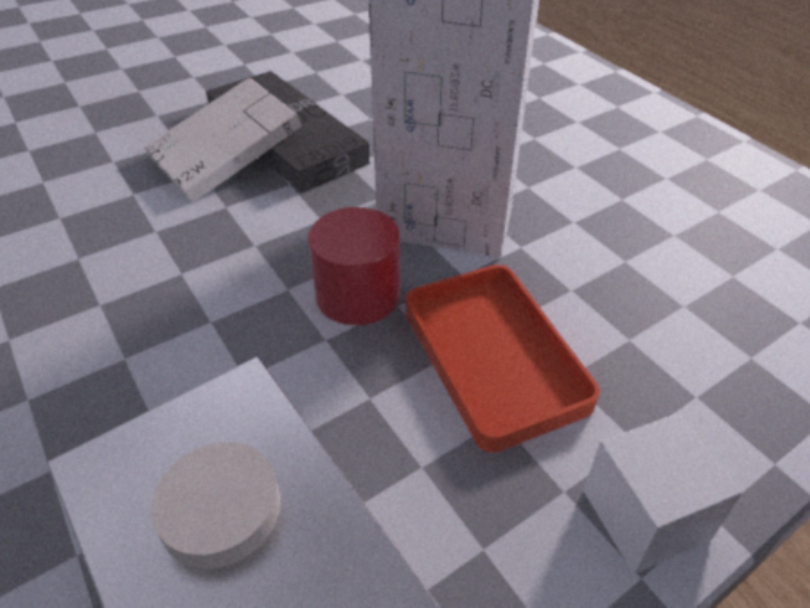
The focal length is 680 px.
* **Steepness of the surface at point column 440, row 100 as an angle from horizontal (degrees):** 90
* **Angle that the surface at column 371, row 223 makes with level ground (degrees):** 0
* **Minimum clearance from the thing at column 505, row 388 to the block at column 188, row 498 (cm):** 6
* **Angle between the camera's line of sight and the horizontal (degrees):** 46
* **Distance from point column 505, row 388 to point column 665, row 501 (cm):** 8
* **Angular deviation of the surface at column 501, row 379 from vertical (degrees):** 90
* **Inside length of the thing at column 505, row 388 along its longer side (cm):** 8
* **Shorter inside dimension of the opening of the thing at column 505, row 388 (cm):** 5
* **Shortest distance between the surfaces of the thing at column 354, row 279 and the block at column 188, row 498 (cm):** 5
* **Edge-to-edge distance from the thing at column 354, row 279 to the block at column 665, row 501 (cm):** 11
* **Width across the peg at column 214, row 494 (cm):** 3
